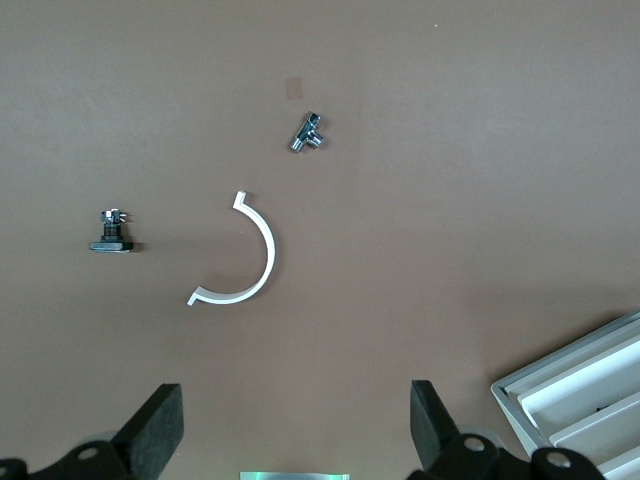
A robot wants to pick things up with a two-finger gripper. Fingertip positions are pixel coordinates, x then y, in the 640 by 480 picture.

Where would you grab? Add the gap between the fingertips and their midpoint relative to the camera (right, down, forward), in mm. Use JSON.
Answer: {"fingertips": [[88, 242], [128, 229]], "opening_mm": 67, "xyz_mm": [-327, -13, 587]}

